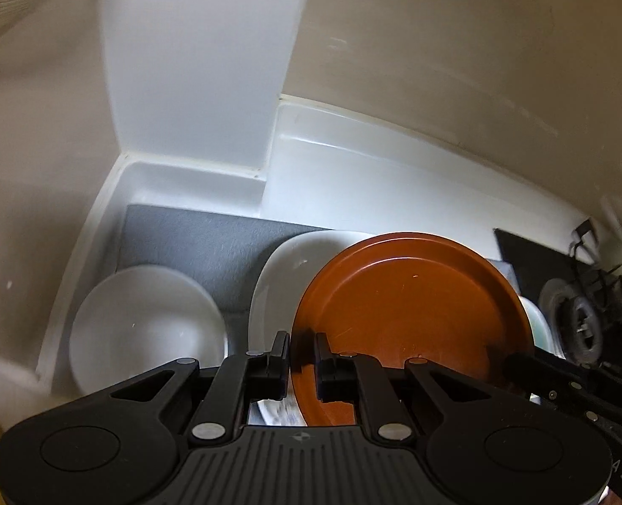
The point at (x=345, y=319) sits 15.9 centimeters from the camera.
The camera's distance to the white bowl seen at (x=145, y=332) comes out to 18.6 centimeters.
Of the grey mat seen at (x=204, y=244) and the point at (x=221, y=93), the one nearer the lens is the point at (x=221, y=93).
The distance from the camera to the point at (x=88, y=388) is 15.4 centimeters.
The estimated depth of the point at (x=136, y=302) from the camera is 19.3 centimeters.
